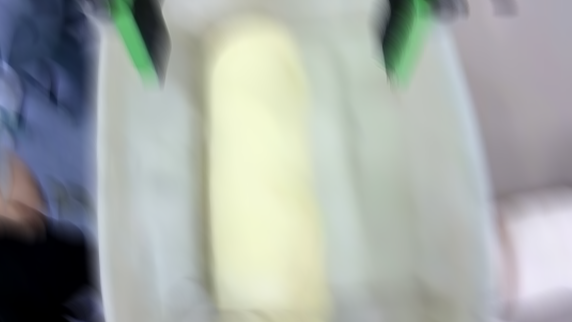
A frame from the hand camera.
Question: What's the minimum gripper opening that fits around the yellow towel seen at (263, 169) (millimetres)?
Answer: 71

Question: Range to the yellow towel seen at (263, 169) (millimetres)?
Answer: 239

